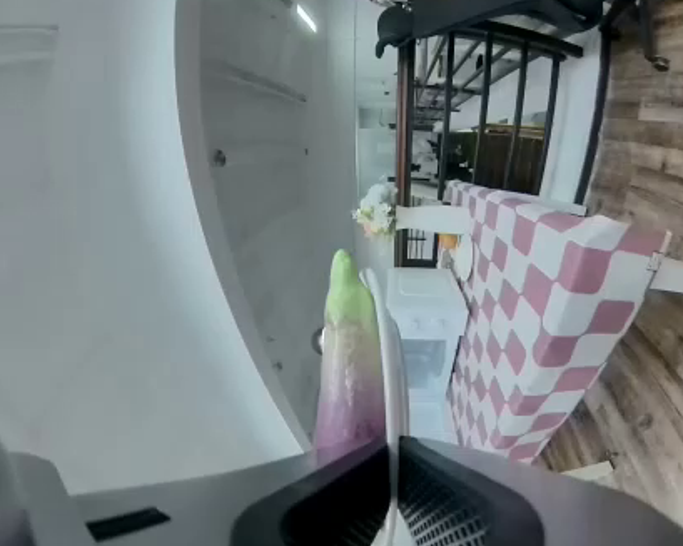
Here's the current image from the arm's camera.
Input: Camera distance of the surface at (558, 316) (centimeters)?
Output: 26.4
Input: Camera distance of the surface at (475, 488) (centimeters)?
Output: 4.9
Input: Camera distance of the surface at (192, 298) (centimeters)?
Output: 180.1
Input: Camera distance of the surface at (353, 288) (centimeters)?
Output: 12.5
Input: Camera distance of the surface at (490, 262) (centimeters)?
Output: 54.7
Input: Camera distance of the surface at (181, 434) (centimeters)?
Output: 265.3
